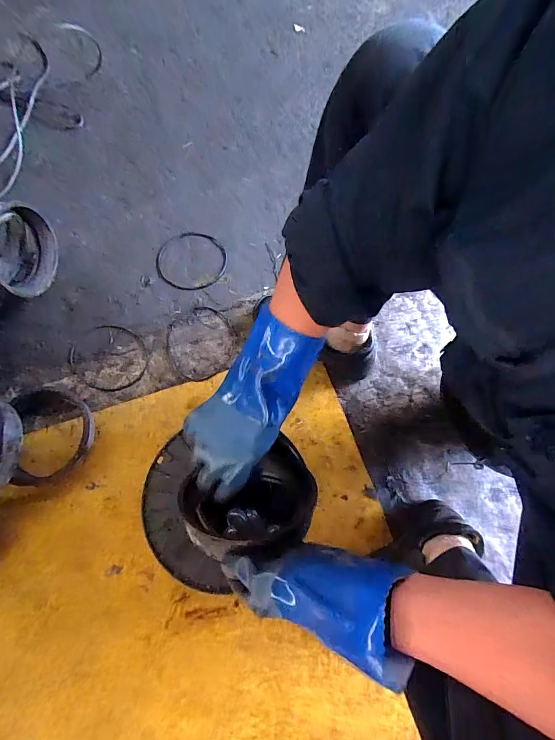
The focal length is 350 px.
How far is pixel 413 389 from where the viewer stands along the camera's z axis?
702 millimetres

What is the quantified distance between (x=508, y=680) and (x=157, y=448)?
569 millimetres

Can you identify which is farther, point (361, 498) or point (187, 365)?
point (187, 365)

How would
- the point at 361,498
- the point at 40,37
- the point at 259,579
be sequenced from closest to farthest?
the point at 259,579 → the point at 361,498 → the point at 40,37

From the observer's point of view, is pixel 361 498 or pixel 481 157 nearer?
pixel 481 157

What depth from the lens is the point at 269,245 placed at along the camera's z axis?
795mm

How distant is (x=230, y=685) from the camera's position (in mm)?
523

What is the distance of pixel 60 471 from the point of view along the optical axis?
2.064ft

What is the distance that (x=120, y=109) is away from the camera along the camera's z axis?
0.90 m

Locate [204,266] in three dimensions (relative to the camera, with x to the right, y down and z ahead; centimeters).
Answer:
(-16.5, -23.4, 78.2)

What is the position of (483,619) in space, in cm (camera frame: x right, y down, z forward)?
(14.9, 17.9, 25.0)

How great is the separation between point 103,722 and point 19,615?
0.675ft

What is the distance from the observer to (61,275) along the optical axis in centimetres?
75.5

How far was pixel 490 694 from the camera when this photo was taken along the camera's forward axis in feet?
0.76

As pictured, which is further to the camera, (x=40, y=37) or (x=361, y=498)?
(x=40, y=37)

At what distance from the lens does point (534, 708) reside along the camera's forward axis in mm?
213

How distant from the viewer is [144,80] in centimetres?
95.2

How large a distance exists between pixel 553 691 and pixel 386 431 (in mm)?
469

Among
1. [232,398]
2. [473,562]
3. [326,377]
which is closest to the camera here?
[232,398]

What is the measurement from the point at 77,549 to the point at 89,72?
1151 millimetres

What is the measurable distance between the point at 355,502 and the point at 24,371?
0.69m

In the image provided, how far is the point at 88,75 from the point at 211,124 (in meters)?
0.34

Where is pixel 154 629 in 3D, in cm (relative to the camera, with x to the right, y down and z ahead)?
(-19.4, 41.0, 54.9)
